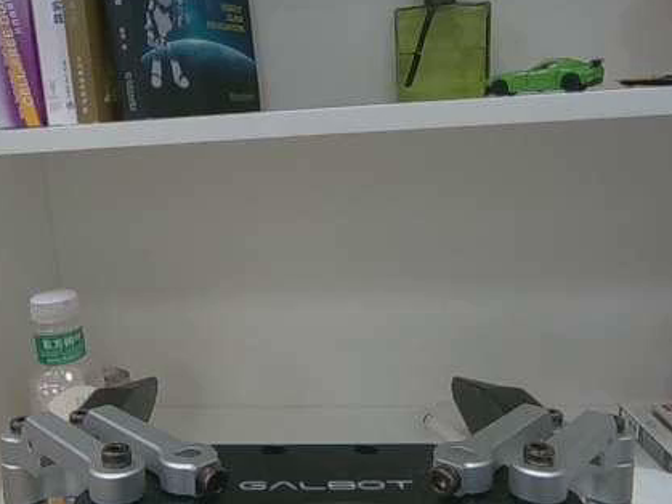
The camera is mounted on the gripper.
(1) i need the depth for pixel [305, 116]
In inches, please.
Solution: It's about 17.5 inches away.
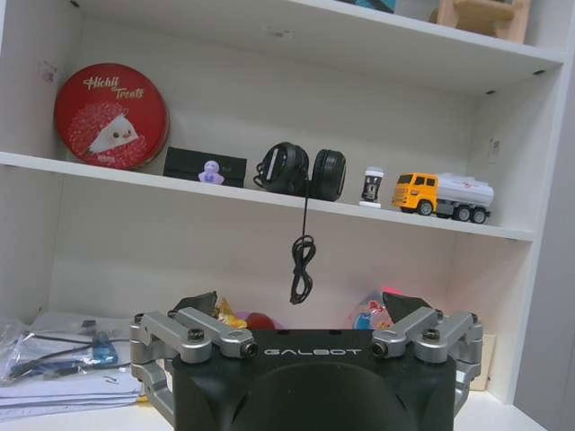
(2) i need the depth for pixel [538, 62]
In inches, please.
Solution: It's about 26.4 inches away.
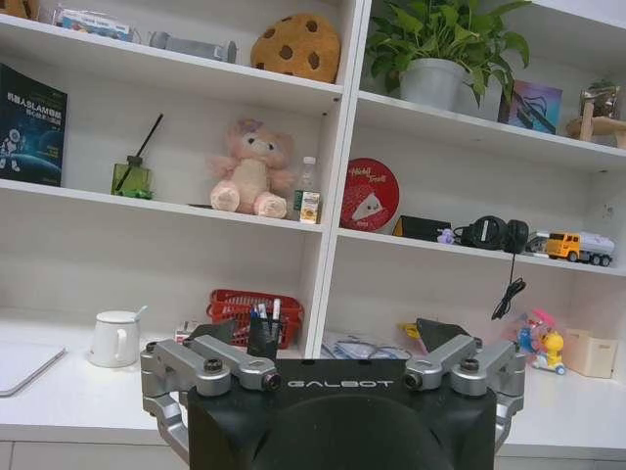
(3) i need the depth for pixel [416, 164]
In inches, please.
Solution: It's about 38.6 inches away.
